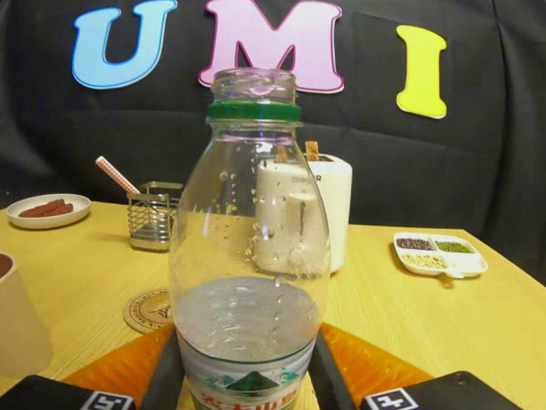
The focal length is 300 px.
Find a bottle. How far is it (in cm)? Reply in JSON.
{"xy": [251, 233], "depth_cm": 9.0}
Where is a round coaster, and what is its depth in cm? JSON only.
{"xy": [149, 308], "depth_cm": 25.2}
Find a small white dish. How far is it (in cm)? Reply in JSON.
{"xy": [465, 265], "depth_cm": 34.4}
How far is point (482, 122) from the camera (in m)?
0.582
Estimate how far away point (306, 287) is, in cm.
9.7
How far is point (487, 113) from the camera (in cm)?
57.4
